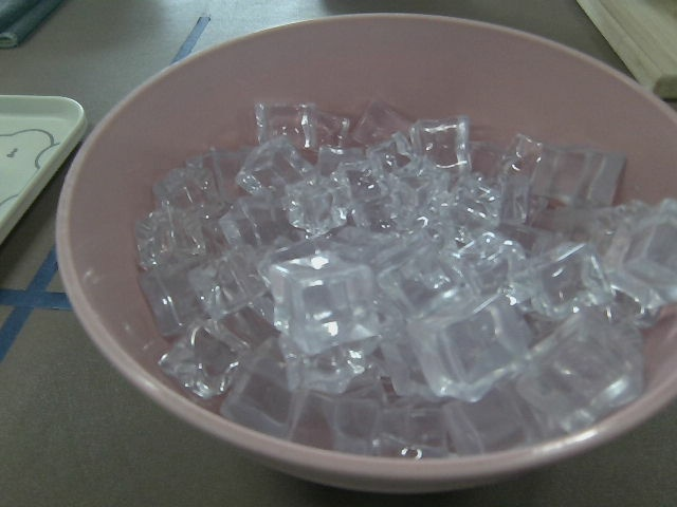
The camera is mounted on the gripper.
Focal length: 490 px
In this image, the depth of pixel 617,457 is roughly 18.5cm.
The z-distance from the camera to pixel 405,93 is 24.7cm.
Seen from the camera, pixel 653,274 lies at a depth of 13.5cm.
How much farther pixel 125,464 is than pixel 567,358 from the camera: 5.9cm.
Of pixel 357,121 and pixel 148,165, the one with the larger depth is pixel 357,121.
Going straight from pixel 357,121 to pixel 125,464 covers 18.4cm.
